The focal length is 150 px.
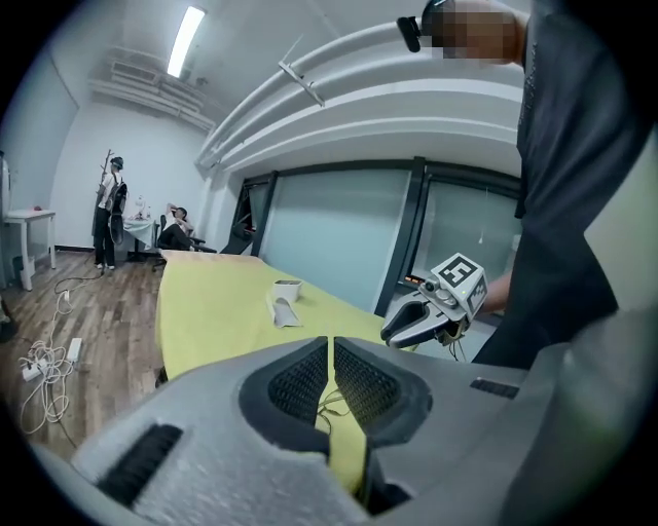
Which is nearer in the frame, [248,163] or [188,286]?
[188,286]

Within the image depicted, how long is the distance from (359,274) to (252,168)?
206.2 centimetres

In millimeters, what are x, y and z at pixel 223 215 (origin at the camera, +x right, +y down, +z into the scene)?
(-1787, -795, 2290)

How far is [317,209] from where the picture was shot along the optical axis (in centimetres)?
146.0

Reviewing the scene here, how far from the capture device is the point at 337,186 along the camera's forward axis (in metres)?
1.333

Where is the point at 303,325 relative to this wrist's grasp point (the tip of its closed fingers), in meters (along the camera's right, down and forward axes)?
(-0.094, 0.165, 0.398)

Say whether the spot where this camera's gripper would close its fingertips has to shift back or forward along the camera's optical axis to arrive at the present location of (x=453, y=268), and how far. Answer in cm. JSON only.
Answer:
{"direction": "forward", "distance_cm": 11.5}

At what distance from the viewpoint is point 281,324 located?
1.527ft

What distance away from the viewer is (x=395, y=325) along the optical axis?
0.810 feet

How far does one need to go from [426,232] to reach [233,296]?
1281 mm

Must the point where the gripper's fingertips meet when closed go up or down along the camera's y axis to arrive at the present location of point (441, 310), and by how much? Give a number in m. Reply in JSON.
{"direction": "down", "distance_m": 0.026}

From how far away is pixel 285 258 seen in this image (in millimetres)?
1687

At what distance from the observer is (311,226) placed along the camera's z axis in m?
1.492

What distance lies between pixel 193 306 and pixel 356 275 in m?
1.036

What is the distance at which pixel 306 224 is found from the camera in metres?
1.523

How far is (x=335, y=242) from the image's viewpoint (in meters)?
1.324

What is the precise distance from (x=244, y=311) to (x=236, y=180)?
276.4 centimetres

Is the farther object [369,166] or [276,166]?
[276,166]

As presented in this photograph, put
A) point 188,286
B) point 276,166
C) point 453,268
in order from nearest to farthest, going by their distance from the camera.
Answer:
point 453,268
point 188,286
point 276,166

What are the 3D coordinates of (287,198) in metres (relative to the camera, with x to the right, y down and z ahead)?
(-0.488, -0.745, 1.722)

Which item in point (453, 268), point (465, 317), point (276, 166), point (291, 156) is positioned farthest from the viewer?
point (276, 166)

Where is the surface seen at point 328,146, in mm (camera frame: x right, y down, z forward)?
(-3, -936, 1086)

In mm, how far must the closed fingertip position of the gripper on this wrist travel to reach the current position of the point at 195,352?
354

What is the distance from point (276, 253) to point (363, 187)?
1.203 m

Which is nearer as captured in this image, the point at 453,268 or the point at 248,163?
the point at 453,268

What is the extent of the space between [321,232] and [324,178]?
0.559 meters

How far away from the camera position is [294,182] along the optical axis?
1.671 metres
